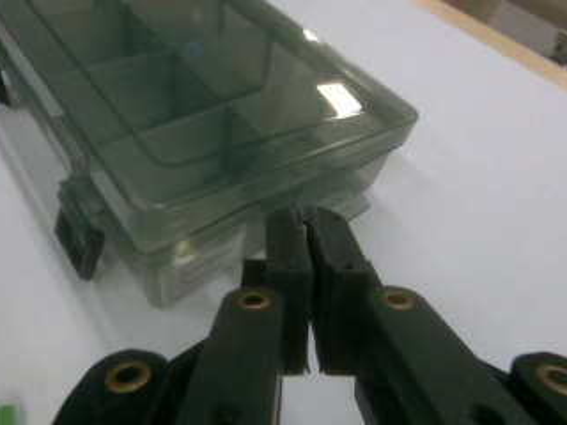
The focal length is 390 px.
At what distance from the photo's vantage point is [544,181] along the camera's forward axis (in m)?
0.235

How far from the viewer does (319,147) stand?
147mm

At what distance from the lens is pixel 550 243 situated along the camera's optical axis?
0.203 metres

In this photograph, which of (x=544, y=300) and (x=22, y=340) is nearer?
(x=22, y=340)

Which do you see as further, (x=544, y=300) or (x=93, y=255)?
(x=544, y=300)

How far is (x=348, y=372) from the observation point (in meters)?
0.078

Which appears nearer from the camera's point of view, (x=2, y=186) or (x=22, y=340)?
(x=22, y=340)

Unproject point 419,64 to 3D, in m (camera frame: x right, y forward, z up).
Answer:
(0.104, 0.300, 0.114)

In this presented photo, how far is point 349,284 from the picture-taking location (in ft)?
0.248

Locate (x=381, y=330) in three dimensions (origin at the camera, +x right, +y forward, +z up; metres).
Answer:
(0.016, 0.064, -0.019)

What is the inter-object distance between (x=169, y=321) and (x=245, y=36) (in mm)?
150

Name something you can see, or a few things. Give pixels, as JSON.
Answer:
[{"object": "smoky organizer box", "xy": [185, 114]}]

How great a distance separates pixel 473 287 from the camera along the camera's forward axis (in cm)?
17.8

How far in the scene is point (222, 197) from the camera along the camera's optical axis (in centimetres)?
12.1

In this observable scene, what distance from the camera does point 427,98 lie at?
27.2 centimetres

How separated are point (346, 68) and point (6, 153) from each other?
0.168 meters

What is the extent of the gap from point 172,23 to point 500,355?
0.758 feet

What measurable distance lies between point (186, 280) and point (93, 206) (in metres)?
0.041
